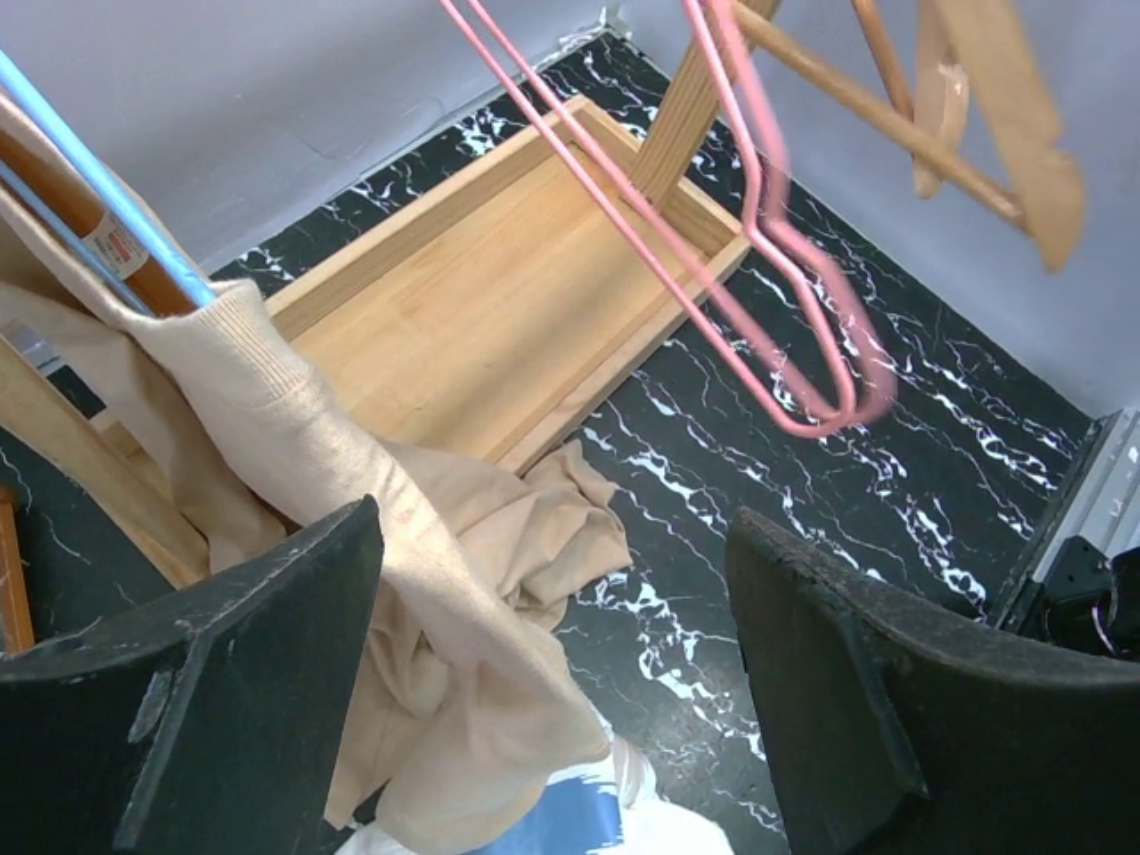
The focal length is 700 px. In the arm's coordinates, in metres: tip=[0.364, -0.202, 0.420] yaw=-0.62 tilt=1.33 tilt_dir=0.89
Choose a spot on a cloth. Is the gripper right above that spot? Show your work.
Cloth: at (465, 695)
Going straight down, the gripper lands at: (436, 689)
Error right in the image ≈ -0.007 m (measured parallel to the ground, though from here the point appears right of the landing spot)
Error up in the image ≈ -0.027 m
Image right, in the arm's axes = (cos(yaw), sin(yaw)) = (cos(-0.62), sin(-0.62)) = (0.814, -0.581)
Image up, in the arm's axes = (-sin(yaw), cos(yaw)) = (0.581, 0.814)
Move = error right · image right + error up · image up = -0.007 · (0.814, -0.581) + (-0.027) · (0.581, 0.814) = (-0.021, -0.018) m
Target = tip + move = (0.364, -0.202) + (-0.021, -0.018) = (0.343, -0.220) m
Length of the move = √((-0.021)² + (-0.018)²) = 0.028 m
Lined up (within 0.02 m)? 0.028 ≥ 0.02, so no
